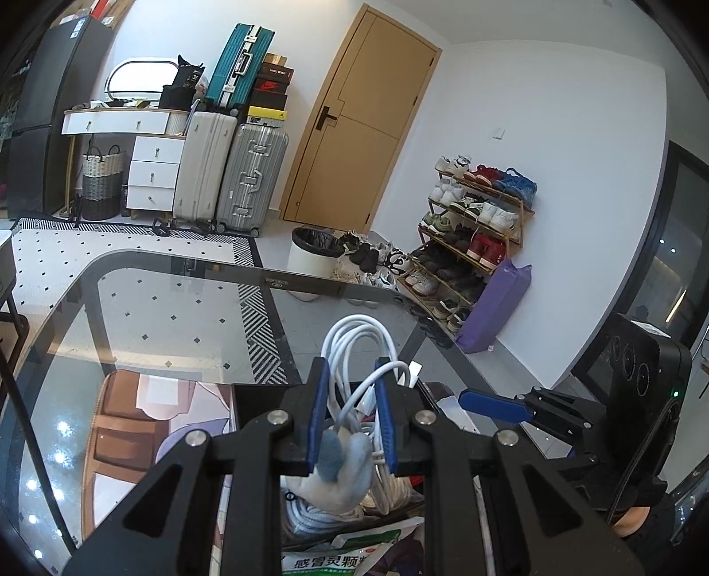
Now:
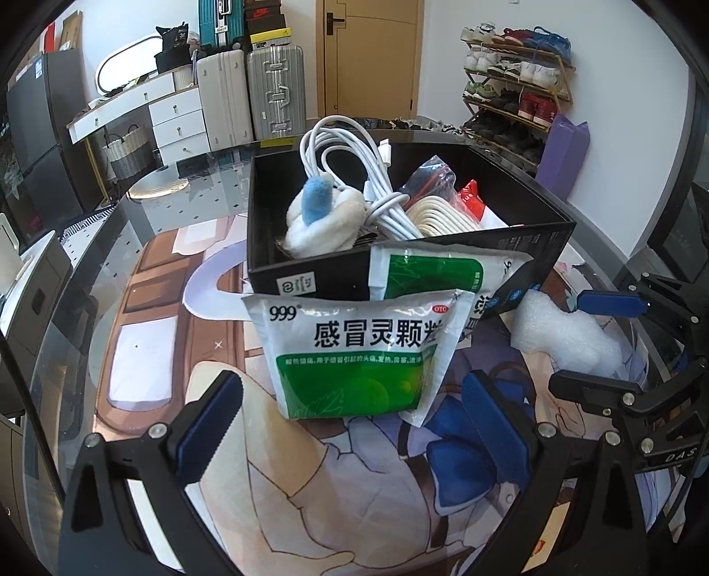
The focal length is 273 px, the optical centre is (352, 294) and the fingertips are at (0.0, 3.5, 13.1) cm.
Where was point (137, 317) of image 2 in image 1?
[110, 470]
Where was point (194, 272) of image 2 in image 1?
[162, 444]
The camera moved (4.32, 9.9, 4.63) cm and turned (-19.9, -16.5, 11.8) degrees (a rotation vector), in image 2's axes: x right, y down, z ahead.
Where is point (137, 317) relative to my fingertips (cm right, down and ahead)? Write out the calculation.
Same point in image 1: (110, 470)
Lens distortion: too large to triangulate
Depth by eye ≈ 15.6 cm
Right of the camera ≈ -16.1 cm
Down from the camera ≈ 1.7 cm
From the fingertips = (right, down, depth) − fingertips = (-16.1, 1.7, 15.6) − (0.0, 3.5, 13.1) = (-16.1, -1.8, 2.5) cm
Between the fingers? no
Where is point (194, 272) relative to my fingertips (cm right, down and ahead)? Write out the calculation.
Same point in image 1: (162, 444)
Lens distortion: too large to triangulate
Depth by eye ≈ 18.7 cm
Right of the camera ≈ -12.4 cm
Down from the camera ≈ -1.7 cm
From the fingertips = (right, down, depth) − fingertips = (-12.4, -1.7, 18.7) − (0.0, 3.5, 13.1) = (-12.4, -5.2, 5.6) cm
Between the fingers? no
